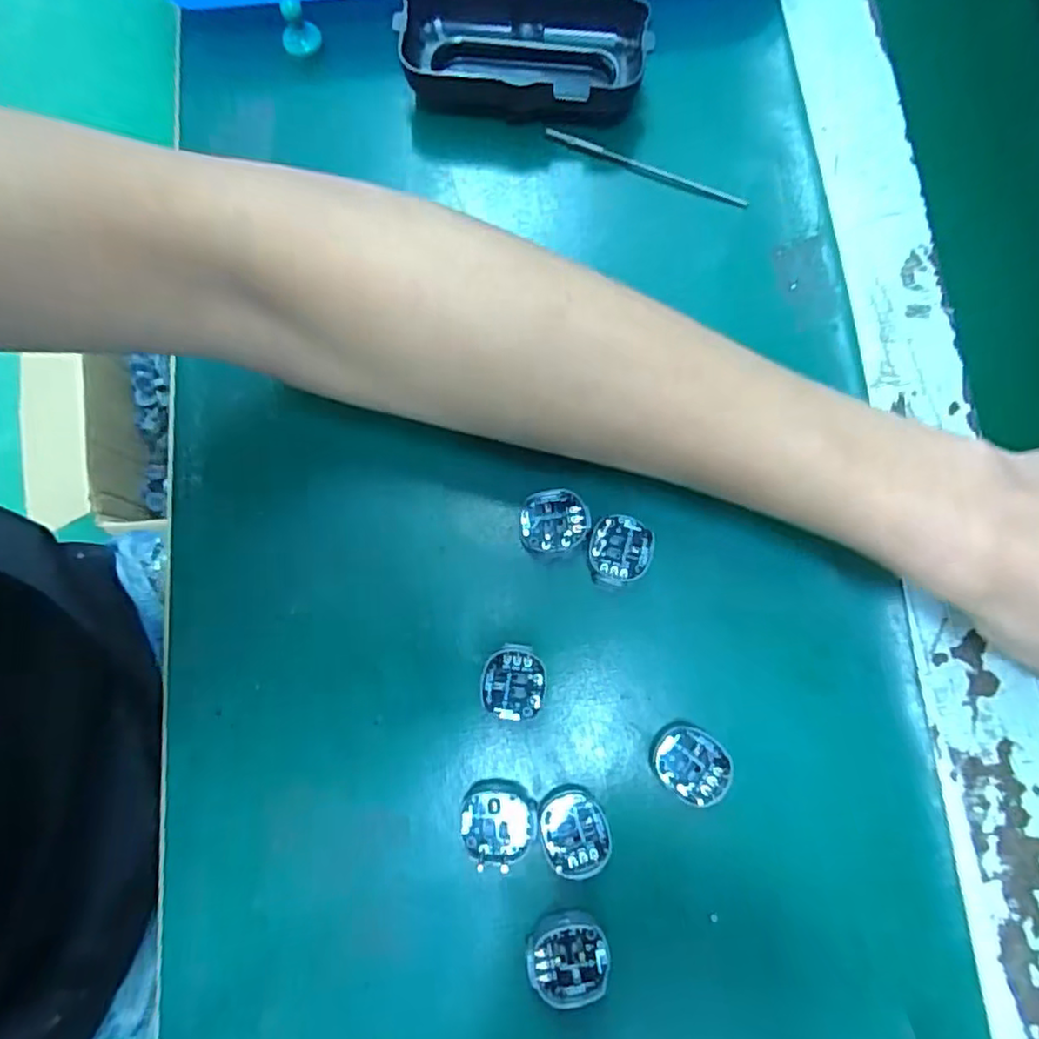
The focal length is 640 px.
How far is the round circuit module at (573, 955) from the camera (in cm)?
22.7
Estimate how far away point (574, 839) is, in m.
0.231
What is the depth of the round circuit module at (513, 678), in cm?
24.3
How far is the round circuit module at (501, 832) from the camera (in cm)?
23.4
